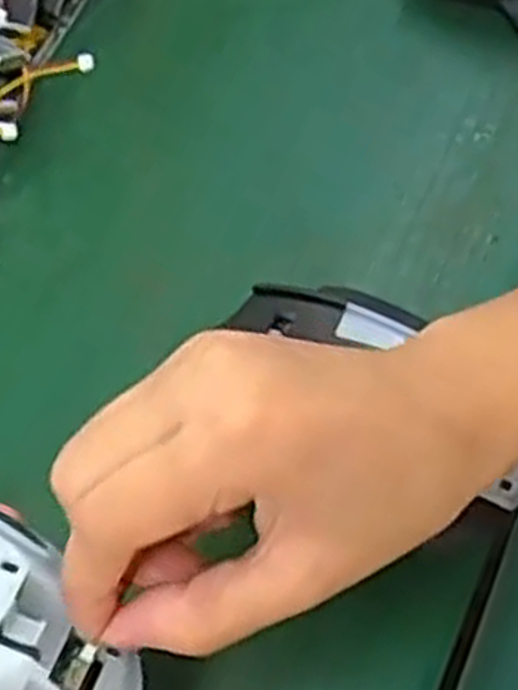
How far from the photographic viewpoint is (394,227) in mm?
410

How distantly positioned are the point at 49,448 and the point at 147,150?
124 mm

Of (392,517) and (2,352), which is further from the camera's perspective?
(2,352)

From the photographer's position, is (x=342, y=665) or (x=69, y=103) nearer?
(x=342, y=665)

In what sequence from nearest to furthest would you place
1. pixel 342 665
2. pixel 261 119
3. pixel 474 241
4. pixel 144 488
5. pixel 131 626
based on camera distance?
pixel 144 488 → pixel 131 626 → pixel 342 665 → pixel 474 241 → pixel 261 119

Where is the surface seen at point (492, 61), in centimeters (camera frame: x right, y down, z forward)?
(9.8, -12.0, 43.0)

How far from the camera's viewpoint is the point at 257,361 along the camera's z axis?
249 mm

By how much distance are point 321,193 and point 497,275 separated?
3.10 inches

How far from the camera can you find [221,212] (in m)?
0.423

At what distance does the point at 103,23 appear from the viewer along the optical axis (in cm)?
44.6

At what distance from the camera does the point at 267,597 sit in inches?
10.16

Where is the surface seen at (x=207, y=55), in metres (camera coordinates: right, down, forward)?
(-0.022, -0.124, 0.447)

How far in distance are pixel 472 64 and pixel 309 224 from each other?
0.100 meters

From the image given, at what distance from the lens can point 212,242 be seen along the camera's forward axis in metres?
0.421

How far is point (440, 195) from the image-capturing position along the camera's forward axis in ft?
1.343

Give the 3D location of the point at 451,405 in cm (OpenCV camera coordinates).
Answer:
(5.1, 1.6, 27.7)

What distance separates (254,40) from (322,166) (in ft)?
0.225

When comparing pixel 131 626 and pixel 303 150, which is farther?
pixel 303 150

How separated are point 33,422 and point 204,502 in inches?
7.54

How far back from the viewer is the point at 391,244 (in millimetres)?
407

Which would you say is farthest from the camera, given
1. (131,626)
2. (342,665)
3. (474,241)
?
(474,241)

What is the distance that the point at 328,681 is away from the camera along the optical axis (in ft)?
1.095

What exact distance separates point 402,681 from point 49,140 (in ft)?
0.808
